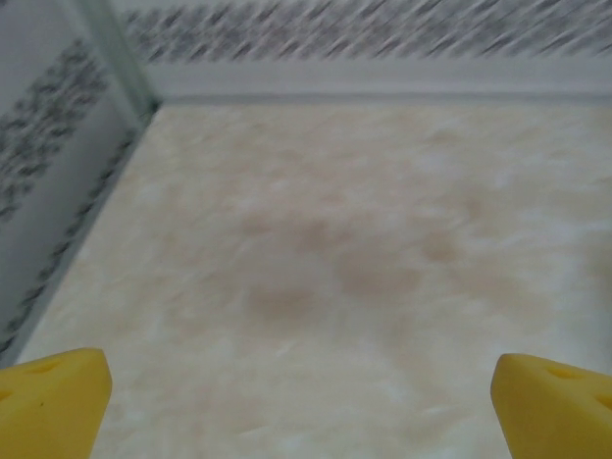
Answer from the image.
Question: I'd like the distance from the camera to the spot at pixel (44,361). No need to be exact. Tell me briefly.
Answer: Close to 82mm.

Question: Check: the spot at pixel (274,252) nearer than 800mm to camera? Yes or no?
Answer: Yes

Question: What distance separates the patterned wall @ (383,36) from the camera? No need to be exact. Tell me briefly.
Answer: About 442mm from the camera.

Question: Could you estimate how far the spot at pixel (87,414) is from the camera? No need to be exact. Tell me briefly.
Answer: About 85mm.

